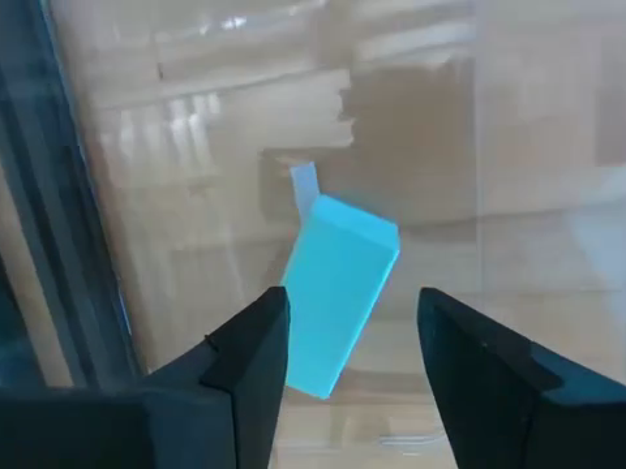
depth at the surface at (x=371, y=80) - 0.151 m
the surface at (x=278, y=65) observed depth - 0.155 m
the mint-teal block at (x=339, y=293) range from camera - 0.141 m
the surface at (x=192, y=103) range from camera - 0.162 m
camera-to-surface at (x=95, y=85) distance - 0.166 m
